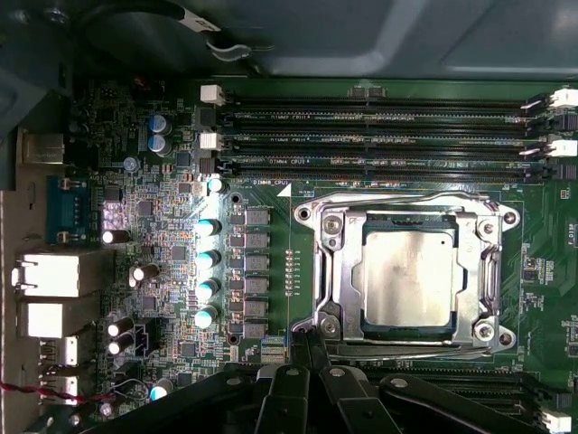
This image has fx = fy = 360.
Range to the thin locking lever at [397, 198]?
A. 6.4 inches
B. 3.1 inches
A. 6.4 inches
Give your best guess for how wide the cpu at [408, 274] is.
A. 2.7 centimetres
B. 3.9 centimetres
B. 3.9 centimetres
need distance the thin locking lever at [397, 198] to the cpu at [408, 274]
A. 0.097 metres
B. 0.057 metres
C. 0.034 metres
C. 0.034 metres
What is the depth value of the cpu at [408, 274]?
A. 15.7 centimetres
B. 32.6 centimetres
A. 15.7 centimetres
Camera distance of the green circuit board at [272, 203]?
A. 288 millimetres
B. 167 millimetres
B. 167 millimetres
